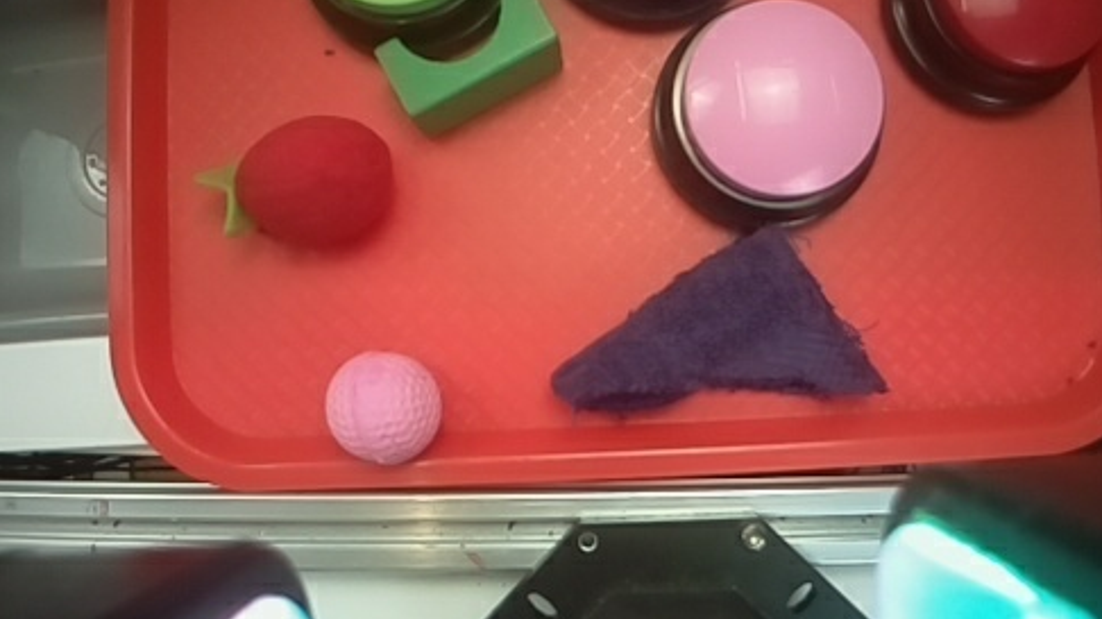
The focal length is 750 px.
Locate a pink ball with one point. (384, 404)
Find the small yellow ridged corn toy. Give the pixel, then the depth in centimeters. I'd need a view that shows the small yellow ridged corn toy, and this one doesn't.
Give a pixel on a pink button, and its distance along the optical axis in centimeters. (778, 105), 26.4 centimetres
